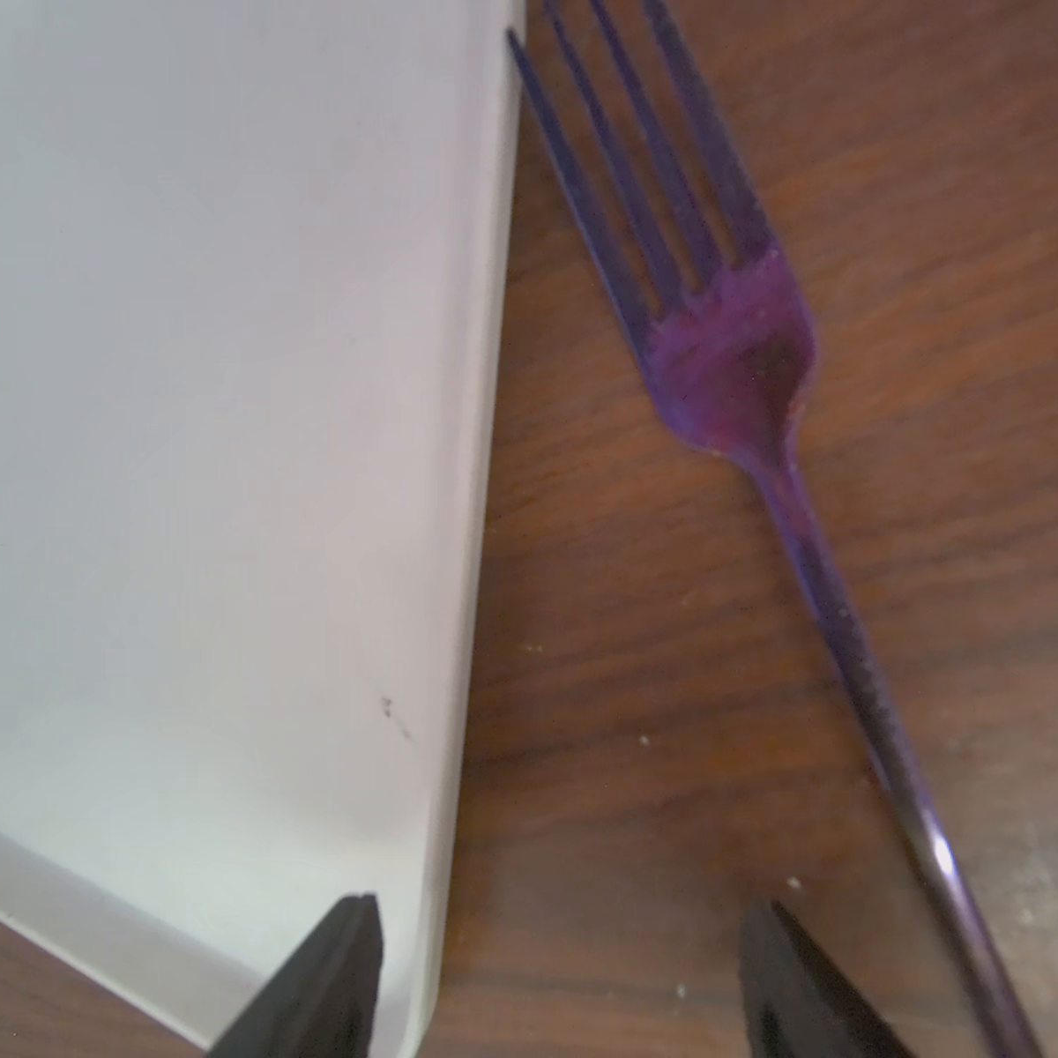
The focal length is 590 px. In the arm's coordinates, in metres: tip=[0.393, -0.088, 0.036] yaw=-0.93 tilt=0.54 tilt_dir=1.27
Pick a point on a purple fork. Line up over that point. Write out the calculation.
Purple fork: at (732, 348)
Spot straight below the gripper: (572, 884)
Offset right in the image ≈ 0.026 m
Offset up in the image ≈ 0.082 m
Image right, in the arm's axes = (cos(yaw), sin(yaw)) = (cos(-0.93), sin(-0.93)) = (0.598, -0.802)
Image up, in the arm's axes = (-sin(yaw), cos(yaw)) = (0.802, 0.598)
Move = offset right × image right + offset up × image up = 0.026 × (0.598, -0.802) + 0.082 × (0.802, 0.598) = (0.081, 0.028) m
Target = tip + move = (0.393, -0.088) + (0.081, 0.028) = (0.474, -0.060) m
Distance to move = √(0.081² + 0.028²) = 0.086 m
Already lined up (within 0.02 m)? 0.086 ≥ 0.02, so no
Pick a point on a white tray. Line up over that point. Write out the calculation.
White tray: at (73, 458)
Spot straight below the gripper: (572, 884)
Offset right in the image ≈ -0.132 m
Offset up in the image ≈ 0.076 m
Image right, in the arm's axes = (cos(yaw), sin(yaw)) = (cos(-0.93), sin(-0.93)) = (0.598, -0.802)
Image up, in the arm's axes = (-sin(yaw), cos(yaw)) = (0.802, 0.598)
Move = offset right × image right + offset up × image up = -0.132 × (0.598, -0.802) + 0.076 × (0.802, 0.598) = (-0.018, 0.151) m
Target = tip + move = (0.393, -0.088) + (-0.018, 0.151) = (0.375, 0.063) m
Distance to move = √((-0.018)² + 0.151²) = 0.152 m
Already lined up (within 0.02 m)? 0.152 ≥ 0.02, so no
